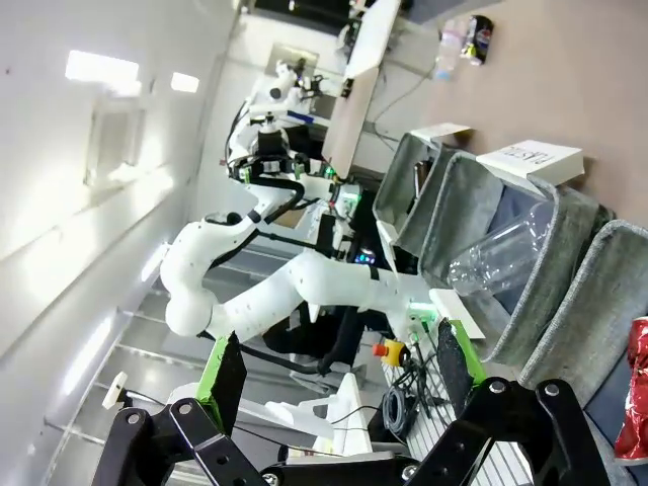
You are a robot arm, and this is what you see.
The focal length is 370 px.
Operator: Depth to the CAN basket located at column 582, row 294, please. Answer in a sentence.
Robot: The camera sees the CAN basket located at column 582, row 294 at a depth of 27.6 centimetres.
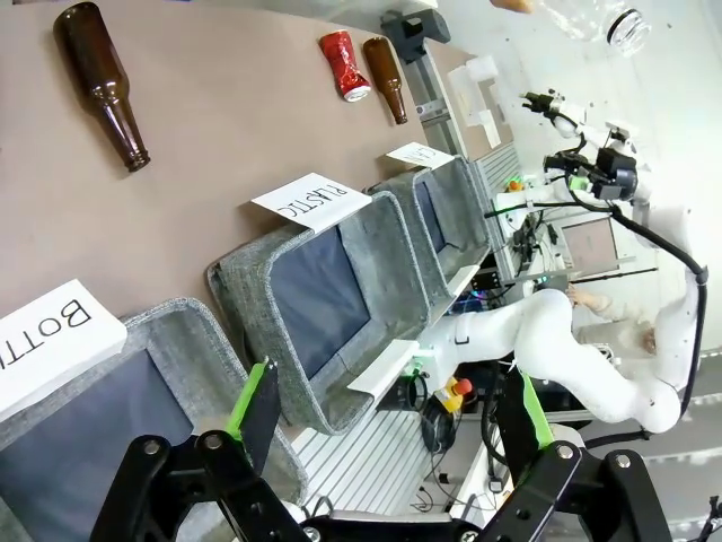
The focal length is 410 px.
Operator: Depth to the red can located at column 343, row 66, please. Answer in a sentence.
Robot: The camera sees the red can located at column 343, row 66 at a depth of 65.9 centimetres.
